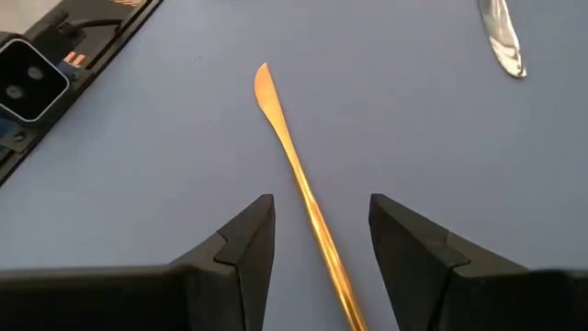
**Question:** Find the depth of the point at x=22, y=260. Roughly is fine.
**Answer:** Looks like 178 millimetres.

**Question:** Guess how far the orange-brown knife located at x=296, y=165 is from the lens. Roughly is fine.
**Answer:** Looks like 185 millimetres.

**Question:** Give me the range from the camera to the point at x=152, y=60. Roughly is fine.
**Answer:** It's about 251 millimetres away.

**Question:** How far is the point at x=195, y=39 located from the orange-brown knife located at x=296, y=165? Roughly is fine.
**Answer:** approx 157 millimetres

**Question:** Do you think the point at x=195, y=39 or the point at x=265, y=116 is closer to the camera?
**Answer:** The point at x=265, y=116 is closer to the camera.

